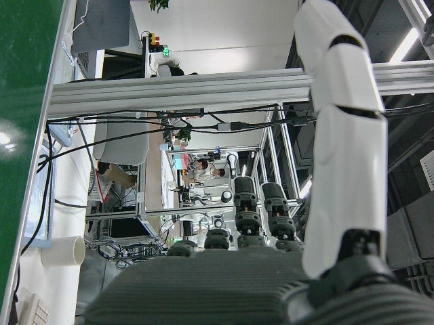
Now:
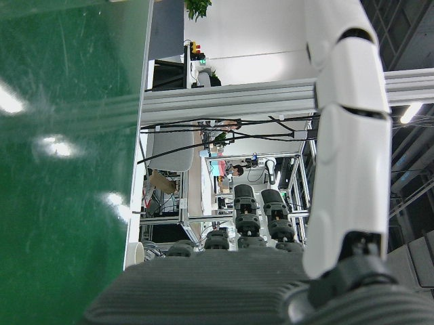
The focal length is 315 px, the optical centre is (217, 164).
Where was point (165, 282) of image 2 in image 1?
on the gripper
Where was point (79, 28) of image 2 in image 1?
out of view
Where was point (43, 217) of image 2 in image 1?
out of view
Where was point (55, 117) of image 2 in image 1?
out of view
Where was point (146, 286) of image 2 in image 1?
on the gripper
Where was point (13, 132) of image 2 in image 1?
out of view
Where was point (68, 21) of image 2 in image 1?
out of view
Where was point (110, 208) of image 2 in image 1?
out of view
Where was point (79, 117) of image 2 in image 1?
out of view
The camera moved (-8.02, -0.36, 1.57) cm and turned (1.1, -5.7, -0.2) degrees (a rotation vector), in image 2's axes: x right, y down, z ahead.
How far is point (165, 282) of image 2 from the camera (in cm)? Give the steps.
Same point in image 1: it moves with the camera, so can't triangulate
Depth ≈ 10.8 cm
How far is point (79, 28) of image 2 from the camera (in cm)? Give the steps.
Same point in image 1: out of view, so can't triangulate
Depth ≈ 24.7 cm
